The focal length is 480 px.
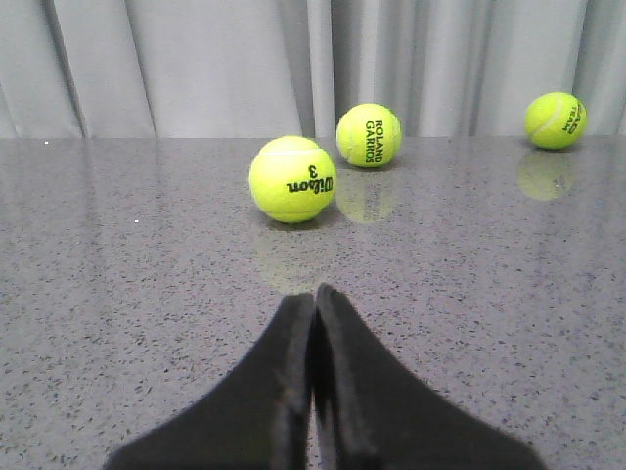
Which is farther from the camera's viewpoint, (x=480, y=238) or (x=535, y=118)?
(x=535, y=118)

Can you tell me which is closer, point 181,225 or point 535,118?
point 181,225

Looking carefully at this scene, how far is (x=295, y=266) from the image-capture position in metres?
0.320

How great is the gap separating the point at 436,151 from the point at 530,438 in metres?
0.419

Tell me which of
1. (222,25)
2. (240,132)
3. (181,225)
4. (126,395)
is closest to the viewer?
(126,395)

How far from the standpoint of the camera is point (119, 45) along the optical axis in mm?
595

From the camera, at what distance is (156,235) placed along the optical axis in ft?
1.214

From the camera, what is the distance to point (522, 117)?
637 millimetres

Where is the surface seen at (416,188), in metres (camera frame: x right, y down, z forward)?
(0.097, -0.024, 0.457)

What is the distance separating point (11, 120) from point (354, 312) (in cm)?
68.7

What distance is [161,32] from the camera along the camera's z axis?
0.594m

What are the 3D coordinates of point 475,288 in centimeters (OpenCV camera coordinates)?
(9.8, 4.6, 29.2)

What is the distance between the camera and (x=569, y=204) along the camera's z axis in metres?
0.415

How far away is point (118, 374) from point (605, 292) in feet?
0.896

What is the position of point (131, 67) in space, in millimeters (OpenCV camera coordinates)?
(-229, -184, 608)

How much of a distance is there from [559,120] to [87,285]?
495 mm

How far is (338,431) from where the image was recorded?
74mm

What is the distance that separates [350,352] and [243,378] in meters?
0.020

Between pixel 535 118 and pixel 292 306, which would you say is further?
pixel 535 118

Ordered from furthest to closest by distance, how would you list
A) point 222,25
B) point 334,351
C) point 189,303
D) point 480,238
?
point 222,25, point 480,238, point 189,303, point 334,351

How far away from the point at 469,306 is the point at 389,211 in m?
0.144

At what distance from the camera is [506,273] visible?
30.8 centimetres

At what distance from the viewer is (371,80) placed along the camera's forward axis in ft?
2.012
